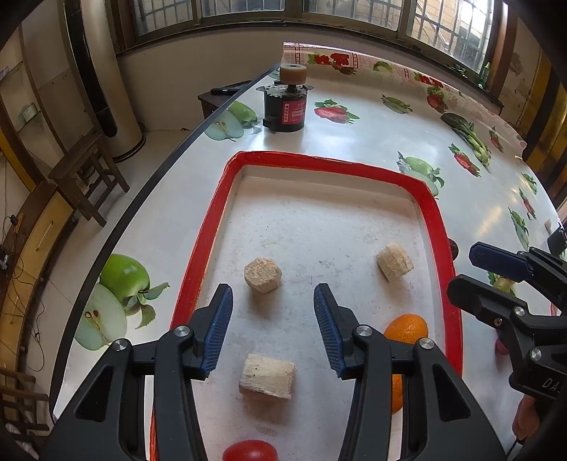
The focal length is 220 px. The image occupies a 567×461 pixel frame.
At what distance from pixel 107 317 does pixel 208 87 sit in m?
1.578

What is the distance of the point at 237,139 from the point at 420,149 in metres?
0.279

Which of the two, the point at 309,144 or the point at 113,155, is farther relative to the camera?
the point at 113,155

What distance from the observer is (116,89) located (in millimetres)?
1054

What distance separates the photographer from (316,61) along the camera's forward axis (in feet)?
1.149

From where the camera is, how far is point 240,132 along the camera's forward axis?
0.265m

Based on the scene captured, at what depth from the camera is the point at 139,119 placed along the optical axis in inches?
60.66

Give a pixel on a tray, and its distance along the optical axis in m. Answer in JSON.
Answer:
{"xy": [198, 255], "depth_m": 0.147}

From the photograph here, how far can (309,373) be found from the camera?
125 mm

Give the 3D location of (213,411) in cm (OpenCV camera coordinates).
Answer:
(-4.0, 12.2, 10.8)

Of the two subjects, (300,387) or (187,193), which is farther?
(187,193)

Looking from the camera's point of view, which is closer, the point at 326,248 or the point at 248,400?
the point at 248,400

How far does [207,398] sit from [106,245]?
15.8 cm

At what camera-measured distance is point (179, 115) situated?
4.873 ft

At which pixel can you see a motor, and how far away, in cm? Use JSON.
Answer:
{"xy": [285, 103], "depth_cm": 23.9}

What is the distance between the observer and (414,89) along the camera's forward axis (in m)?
0.377

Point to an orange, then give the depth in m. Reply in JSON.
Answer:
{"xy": [406, 328], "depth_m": 0.113}

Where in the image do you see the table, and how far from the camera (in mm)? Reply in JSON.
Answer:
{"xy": [372, 135], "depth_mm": 281}

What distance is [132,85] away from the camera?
121.0 cm

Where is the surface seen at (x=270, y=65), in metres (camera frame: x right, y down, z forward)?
(-0.010, -1.008, 1.033)

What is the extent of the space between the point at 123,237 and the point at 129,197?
4.518 feet
